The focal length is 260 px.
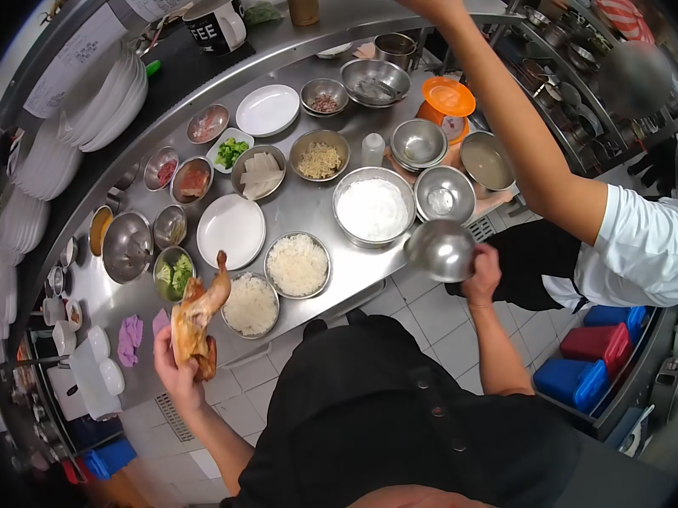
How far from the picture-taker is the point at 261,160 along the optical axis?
2.400 feet

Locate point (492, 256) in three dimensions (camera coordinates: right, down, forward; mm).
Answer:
(304, 5, 455)

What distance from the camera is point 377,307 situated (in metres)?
1.597

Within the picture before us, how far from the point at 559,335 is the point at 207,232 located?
2417 mm

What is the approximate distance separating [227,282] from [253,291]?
1.024 ft

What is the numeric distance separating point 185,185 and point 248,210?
256 mm

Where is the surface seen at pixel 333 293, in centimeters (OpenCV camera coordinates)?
(-1.7, 11.5, 75.3)

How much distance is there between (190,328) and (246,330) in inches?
14.24

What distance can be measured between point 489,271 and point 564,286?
0.922ft

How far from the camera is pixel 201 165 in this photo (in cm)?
74.4

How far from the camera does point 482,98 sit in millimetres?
232

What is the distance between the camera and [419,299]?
152.7 cm

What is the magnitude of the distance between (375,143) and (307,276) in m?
0.380

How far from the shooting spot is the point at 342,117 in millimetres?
799

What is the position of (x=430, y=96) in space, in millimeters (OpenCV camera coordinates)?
(262, -467, 629)

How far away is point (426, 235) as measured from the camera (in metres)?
0.514

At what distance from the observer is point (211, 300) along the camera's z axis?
327 mm

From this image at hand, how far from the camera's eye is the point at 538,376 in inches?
55.31
